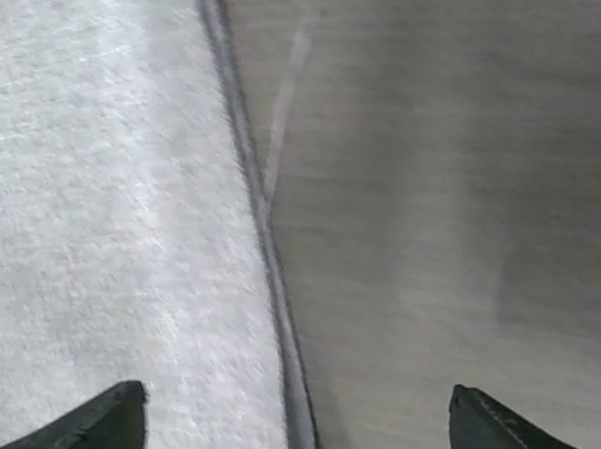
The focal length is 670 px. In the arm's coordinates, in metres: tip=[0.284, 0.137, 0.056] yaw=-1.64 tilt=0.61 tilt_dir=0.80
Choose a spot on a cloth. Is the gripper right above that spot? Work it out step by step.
Cloth: pixel (7, 193)
Where the gripper would land: (372, 317)
Error right in the picture ≈ -0.133 m
Error up in the picture ≈ 0.017 m
Picture right, in the arm's axes = (cos(yaw), sin(yaw)) = (cos(-1.64), sin(-1.64)) = (-0.069, -0.998)
Picture up, in the arm's axes = (-sin(yaw), cos(yaw)) = (0.998, -0.069)
Move = error right × picture right + error up × picture up = -0.133 × (-0.069, -0.998) + 0.017 × (0.998, -0.069) = (0.026, 0.132) m
Target = tip + move = (0.284, 0.137) + (0.026, 0.132) = (0.310, 0.269) m
Distance to move = √(0.026² + 0.132²) = 0.135 m
Lined up (within 0.02 m)? 0.135 ≥ 0.02, so no
